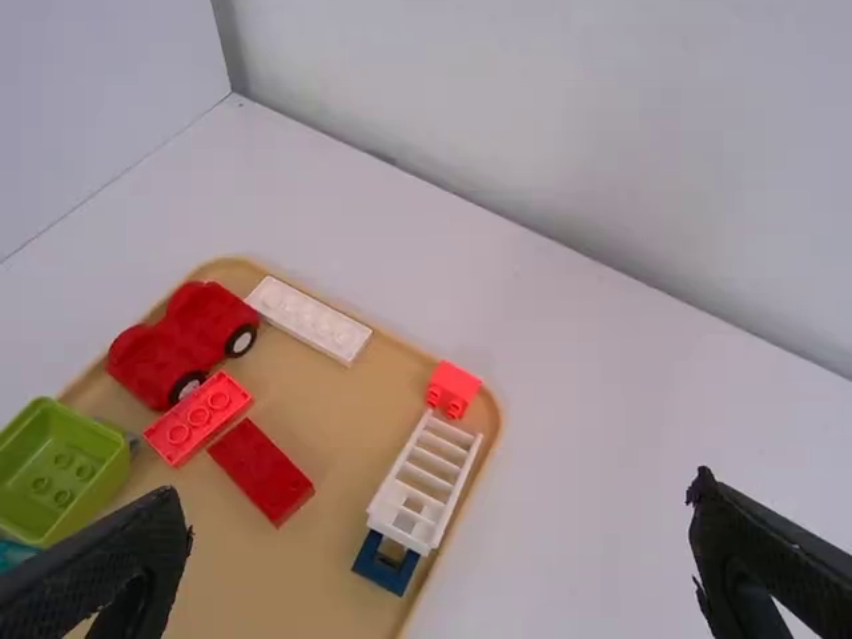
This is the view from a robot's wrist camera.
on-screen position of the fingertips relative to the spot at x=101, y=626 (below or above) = above
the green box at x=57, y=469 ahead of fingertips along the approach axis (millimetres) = 167
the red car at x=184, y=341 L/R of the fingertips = left
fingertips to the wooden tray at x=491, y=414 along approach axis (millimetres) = 241
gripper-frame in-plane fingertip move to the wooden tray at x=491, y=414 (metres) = 0.04 to the right, then 0.15 down
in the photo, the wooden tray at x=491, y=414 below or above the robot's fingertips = above
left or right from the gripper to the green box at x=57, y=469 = left
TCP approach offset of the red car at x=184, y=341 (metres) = 0.24
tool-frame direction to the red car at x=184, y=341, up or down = down
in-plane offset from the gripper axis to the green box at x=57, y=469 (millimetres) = 227 to the left, then 140 down
